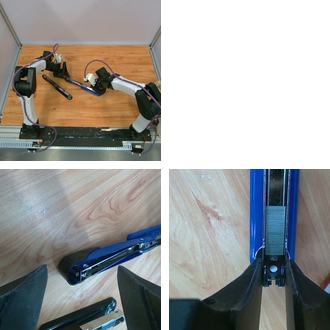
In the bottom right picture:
1. Checking: how far is the blue stapler @ 275,177 from my camera right now, in cm? Number only.
11.3
2. Along the viewing direction, how far away is the point at 261,172, in cm? Number only.
12.3
3. What's the depth of the point at 321,274 in this frame, in cm? Number only.
17.3
4. depth check: the point at 197,243 vs the point at 295,187, which is farther
point at 197,243
5. What's the z-distance of the point at 233,196 from the camera, in cm? Number only.
14.9
6. Distance from the point at 318,275 to the blue stapler @ 275,177, in cm? Number only.
10.1
7. From the viewpoint of this shot, is the point at 318,275 under 33 centimetres away?
Yes.
